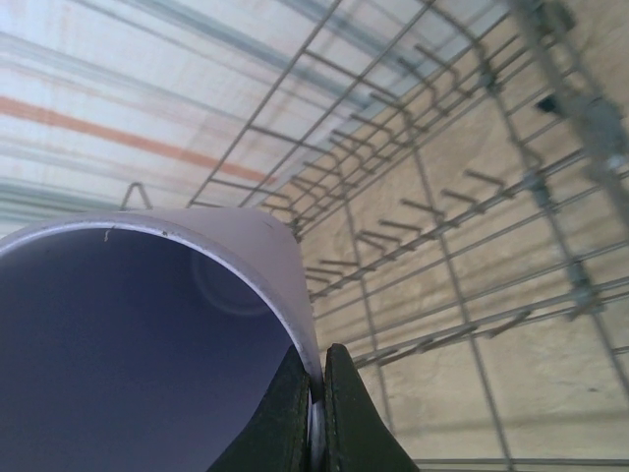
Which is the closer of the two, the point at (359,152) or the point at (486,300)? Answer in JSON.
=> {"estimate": "point at (486,300)"}
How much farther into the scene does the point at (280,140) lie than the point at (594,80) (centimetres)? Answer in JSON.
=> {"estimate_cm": 33.5}
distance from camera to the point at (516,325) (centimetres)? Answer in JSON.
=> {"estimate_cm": 31.2}
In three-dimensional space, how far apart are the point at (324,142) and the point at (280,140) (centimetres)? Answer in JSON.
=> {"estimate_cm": 7.3}
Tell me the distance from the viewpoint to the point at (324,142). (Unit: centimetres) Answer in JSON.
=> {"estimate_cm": 61.2}
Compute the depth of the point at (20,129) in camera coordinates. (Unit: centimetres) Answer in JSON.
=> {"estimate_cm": 57.0}
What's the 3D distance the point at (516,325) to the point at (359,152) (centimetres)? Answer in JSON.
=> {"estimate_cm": 29.4}
